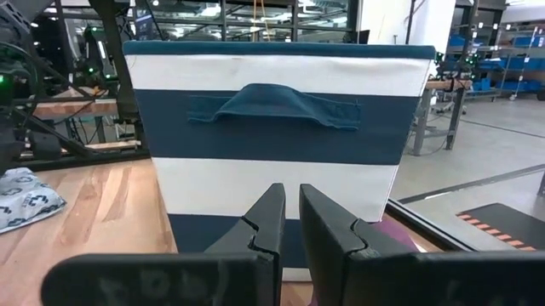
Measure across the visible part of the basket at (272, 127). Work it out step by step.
Real span: about 23.6 cm
Edges: (151, 153), (401, 155)
Span in the image = sqrt((401 - 151)^2 + (155 - 153)^2) = 250 px
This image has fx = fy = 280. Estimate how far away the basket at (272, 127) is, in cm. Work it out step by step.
Depth = focal length * real span / span in the image = 280 * 23.6 / 250 = 26.4 cm
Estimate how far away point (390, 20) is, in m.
4.662
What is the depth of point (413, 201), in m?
2.310
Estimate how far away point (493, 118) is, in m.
4.756
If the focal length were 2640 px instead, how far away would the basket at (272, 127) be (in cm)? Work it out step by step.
Depth = focal length * real span / span in the image = 2640 * 23.6 / 250 = 249.2 cm
